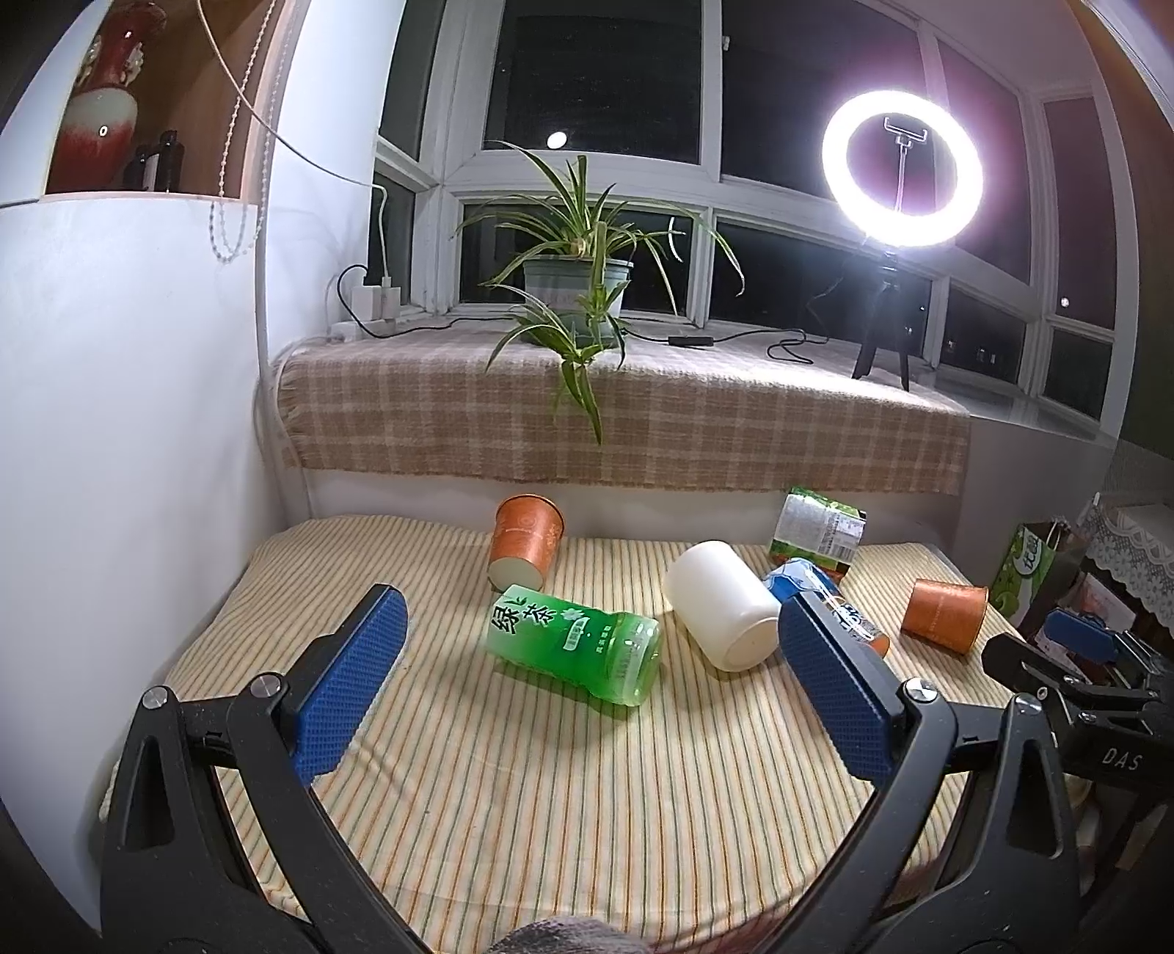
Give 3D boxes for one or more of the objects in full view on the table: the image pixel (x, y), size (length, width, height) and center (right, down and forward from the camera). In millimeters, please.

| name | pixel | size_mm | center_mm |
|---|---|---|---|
| green tea bottle | [615, 657] | [120, 41, 67] | [-11, 127, 302] |

